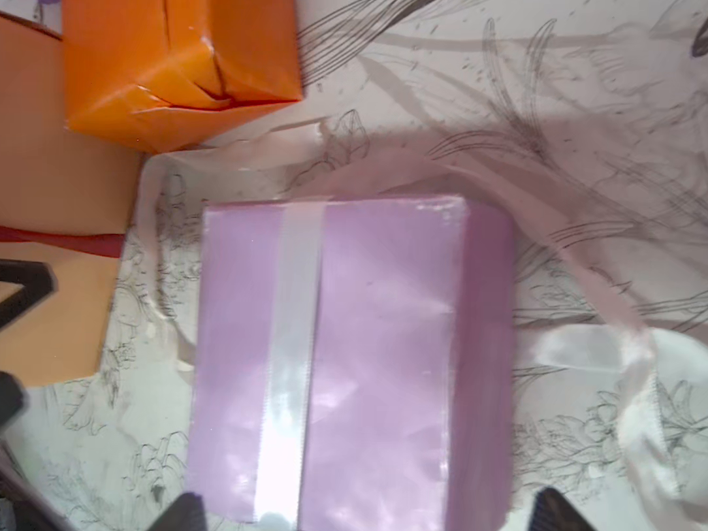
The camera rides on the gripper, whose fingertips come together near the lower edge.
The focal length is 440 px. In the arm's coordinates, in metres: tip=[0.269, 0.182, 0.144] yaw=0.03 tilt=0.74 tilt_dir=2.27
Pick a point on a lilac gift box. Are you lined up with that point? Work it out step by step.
Lilac gift box: at (405, 492)
Where the gripper would land, going straight down: (463, 440)
Offset right in the image ~ -0.019 m
Offset up in the image ~ -0.017 m
Image right, in the arm's axes = (cos(yaw), sin(yaw)) = (cos(0.03), sin(0.03)) = (1.000, 0.030)
Image up, in the arm's axes = (-sin(yaw), cos(yaw)) = (-0.030, 1.000)
Move = offset right * image right + offset up * image up = -0.019 * (1.000, 0.030) + (-0.017) * (-0.030, 1.000) = (-0.018, -0.018) m
Target = tip + move = (0.269, 0.182) + (-0.018, -0.018) = (0.251, 0.164) m
Distance to move = sqrt((-0.018)**2 + (-0.018)**2) = 0.025 m
Lined up (within 0.02 m)? 0.025 >= 0.02, so no
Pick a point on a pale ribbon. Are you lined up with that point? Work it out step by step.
Pale ribbon: at (622, 347)
Where the gripper would land, going straight down: (463, 440)
Offset right in the image ~ 0.051 m
Offset up in the image ~ 0.028 m
Image right, in the arm's axes = (cos(yaw), sin(yaw)) = (cos(0.03), sin(0.03)) = (1.000, 0.030)
Image up, in the arm's axes = (-sin(yaw), cos(yaw)) = (-0.030, 1.000)
Move = offset right * image right + offset up * image up = 0.051 * (1.000, 0.030) + 0.028 * (-0.030, 1.000) = (0.050, 0.030) m
Target = tip + move = (0.269, 0.182) + (0.050, 0.030) = (0.319, 0.212) m
Distance to move = sqrt(0.050**2 + 0.030**2) = 0.058 m
Lined up (within 0.02 m)? 0.058 >= 0.02, so no
